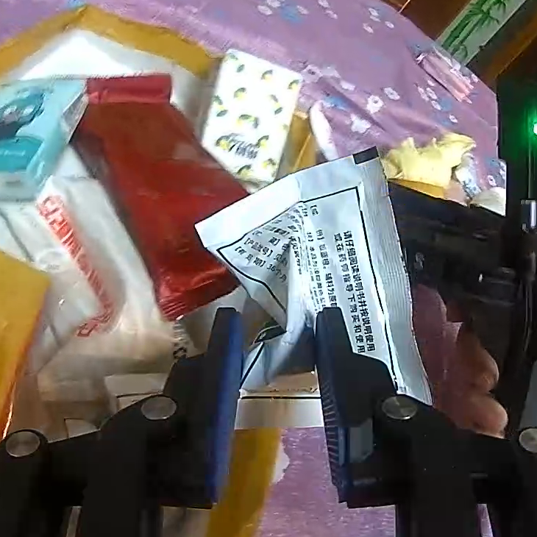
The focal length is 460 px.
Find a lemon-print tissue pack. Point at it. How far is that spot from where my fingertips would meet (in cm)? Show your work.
Where the fingertips would meet: at (278, 323), depth ≈ 13.1 cm
Lemon-print tissue pack: at (252, 112), depth ≈ 26.4 cm
Ahead = object depth - fingertip depth = 26.4 - 13.1 = 13.3 cm
Right of the fingertips ≈ -1.5 cm
Down from the fingertips ≈ -8.9 cm
Total distance = sqrt(ahead^2 + right^2 + down^2) = sqrt(13.3^2 + (-1.5)^2 + (-8.9)^2) = 16.1 cm
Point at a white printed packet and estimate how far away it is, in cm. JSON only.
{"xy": [329, 251], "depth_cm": 14.1}
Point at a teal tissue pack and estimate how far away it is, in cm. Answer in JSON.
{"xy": [13, 141], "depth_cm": 16.9}
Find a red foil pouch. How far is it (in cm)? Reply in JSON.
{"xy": [160, 193], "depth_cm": 18.7}
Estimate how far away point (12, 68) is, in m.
0.219
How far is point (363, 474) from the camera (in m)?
0.069
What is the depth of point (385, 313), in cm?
13.5
